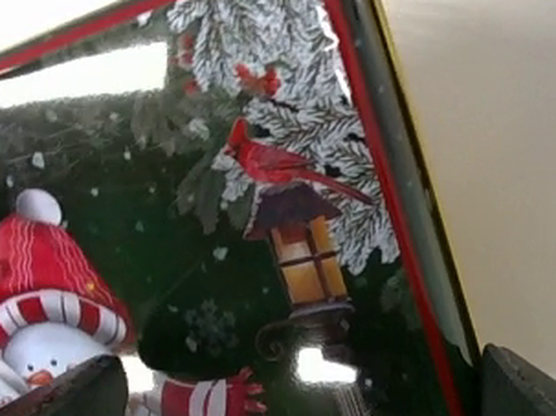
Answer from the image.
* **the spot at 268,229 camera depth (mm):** 135
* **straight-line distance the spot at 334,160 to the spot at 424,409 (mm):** 51
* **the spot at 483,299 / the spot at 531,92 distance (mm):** 69
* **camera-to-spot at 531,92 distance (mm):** 194
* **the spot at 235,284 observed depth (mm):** 141
